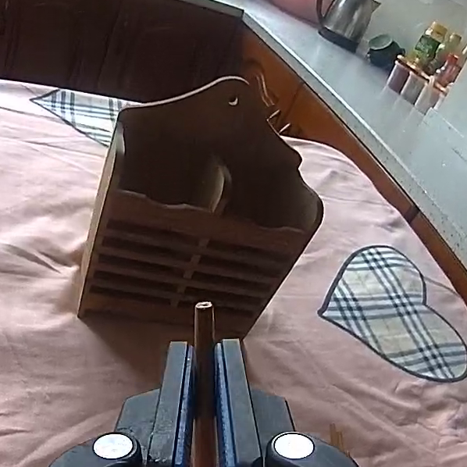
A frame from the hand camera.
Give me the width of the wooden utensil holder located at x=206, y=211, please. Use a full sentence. The wooden utensil holder located at x=206, y=211 measures 153 mm across.
